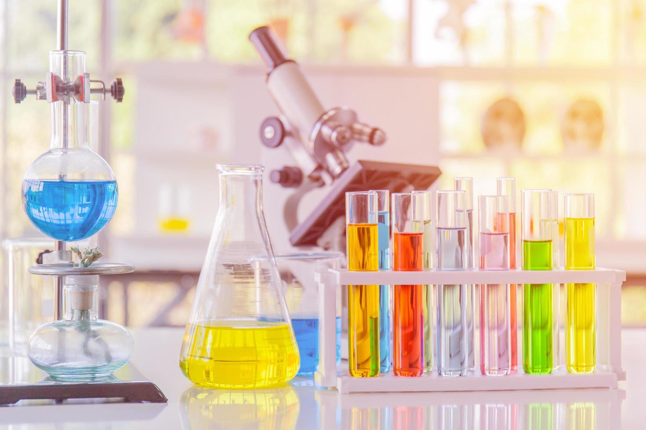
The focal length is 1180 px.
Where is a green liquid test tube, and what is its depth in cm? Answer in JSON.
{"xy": [537, 291], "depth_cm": 78.5}
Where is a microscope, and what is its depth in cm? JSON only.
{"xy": [322, 152], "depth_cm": 107.2}
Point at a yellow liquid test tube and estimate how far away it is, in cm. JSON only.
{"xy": [362, 293], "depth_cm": 77.1}
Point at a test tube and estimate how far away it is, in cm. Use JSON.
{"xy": [469, 265], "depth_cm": 80.1}
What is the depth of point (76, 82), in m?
0.80
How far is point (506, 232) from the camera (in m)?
0.79
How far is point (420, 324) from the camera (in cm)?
76.9
